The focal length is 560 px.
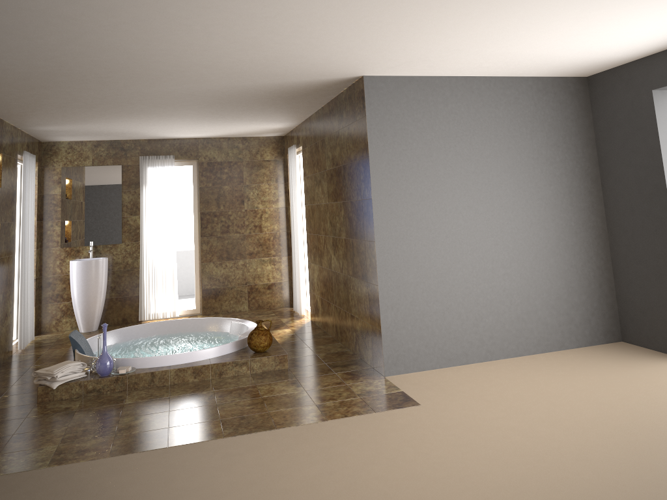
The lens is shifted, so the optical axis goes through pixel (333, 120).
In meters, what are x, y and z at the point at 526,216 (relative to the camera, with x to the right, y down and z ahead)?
(1.76, 0.87, 5.13)

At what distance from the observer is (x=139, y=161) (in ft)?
26.0

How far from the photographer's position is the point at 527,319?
16.3 ft

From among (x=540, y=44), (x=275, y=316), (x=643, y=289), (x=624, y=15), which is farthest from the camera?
(x=275, y=316)

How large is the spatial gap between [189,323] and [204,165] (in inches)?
94.8

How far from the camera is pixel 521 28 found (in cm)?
384

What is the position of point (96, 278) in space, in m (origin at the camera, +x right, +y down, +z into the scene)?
(-3.02, 2.02, 7.19)

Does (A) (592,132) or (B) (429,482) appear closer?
(B) (429,482)

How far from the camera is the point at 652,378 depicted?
13.5ft

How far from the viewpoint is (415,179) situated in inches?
193

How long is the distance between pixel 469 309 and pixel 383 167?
4.66ft

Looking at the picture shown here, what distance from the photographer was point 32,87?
4.64 metres

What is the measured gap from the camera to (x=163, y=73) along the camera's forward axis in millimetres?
4436

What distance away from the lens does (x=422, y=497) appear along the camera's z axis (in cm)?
266

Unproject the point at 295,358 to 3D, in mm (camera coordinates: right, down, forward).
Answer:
(-357, 2231, 5279)

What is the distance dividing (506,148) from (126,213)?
526cm

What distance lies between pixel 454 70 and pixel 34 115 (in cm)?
426

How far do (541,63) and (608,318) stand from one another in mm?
2441

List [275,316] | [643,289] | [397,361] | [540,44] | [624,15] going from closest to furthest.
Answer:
[624,15]
[540,44]
[397,361]
[643,289]
[275,316]

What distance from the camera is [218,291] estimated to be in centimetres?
795

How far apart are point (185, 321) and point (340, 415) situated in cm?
325

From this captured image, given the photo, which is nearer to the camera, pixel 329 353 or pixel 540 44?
pixel 540 44

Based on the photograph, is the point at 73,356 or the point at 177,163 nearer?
the point at 73,356
